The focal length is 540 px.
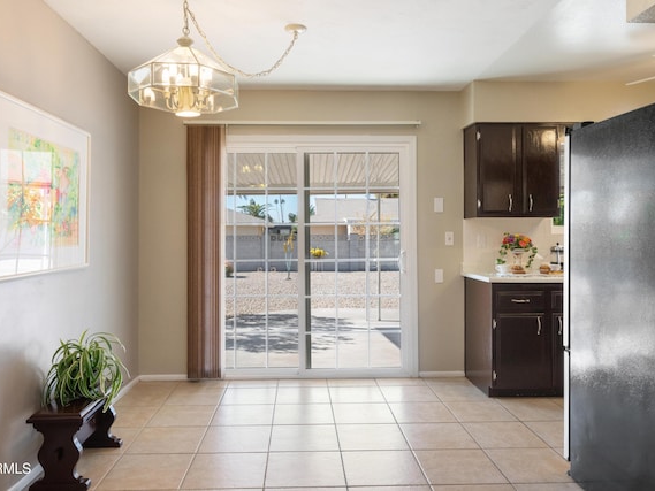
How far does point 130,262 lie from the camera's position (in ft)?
14.8

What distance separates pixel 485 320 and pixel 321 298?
141cm

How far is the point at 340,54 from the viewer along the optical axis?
391 centimetres

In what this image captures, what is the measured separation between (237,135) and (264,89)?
0.47 metres

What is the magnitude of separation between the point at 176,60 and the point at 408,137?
116 inches

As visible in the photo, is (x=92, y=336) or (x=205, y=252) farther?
(x=205, y=252)

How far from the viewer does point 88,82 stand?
3599mm

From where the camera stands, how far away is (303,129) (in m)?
4.82

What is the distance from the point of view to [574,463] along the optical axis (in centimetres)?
280

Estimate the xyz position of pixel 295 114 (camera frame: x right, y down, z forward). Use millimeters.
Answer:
(-287, -1163, 4792)

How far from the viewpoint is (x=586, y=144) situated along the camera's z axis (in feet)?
8.78

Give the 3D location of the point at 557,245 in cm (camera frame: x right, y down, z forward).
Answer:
(205, 0, 486)

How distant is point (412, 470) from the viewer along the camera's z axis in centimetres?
292

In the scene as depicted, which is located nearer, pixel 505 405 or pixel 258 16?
pixel 258 16

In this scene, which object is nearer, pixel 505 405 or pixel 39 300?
pixel 39 300

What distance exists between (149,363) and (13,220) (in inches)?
98.3

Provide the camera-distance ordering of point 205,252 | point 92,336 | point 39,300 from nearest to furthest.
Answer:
1. point 39,300
2. point 92,336
3. point 205,252

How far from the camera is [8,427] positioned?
2555 millimetres

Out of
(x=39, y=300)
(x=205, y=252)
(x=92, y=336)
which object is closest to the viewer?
(x=39, y=300)

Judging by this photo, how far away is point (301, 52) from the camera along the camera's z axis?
3856mm

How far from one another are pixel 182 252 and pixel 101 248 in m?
0.96

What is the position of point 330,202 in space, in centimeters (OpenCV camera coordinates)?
(3, -38, 487)

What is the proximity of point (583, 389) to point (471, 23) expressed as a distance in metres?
2.23
